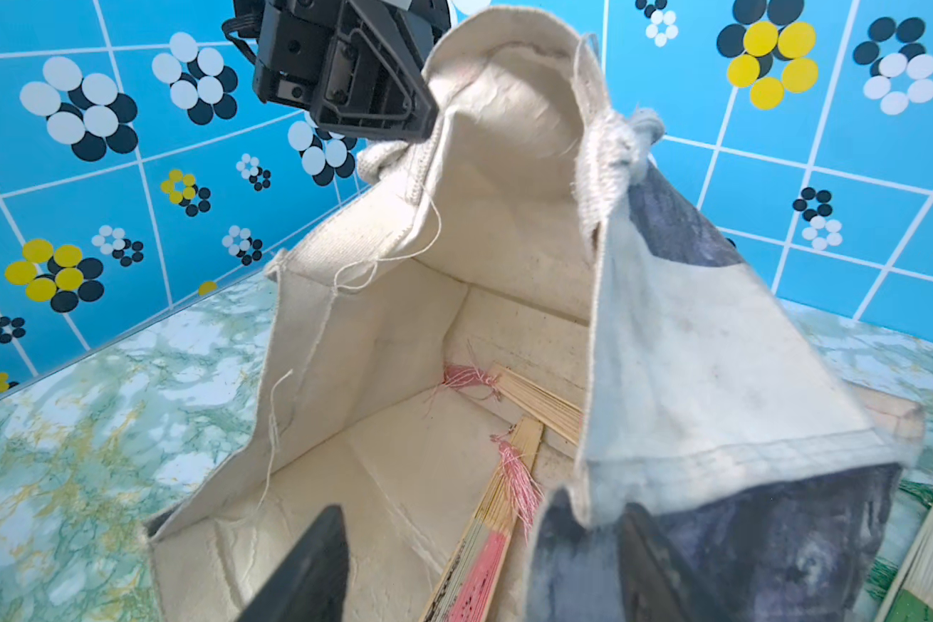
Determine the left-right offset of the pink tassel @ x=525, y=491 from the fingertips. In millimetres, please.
right 47 millimeters
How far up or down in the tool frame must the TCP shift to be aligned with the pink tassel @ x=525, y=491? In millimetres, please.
down 240 millimeters
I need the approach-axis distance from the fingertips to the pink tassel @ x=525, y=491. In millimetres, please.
205 millimeters
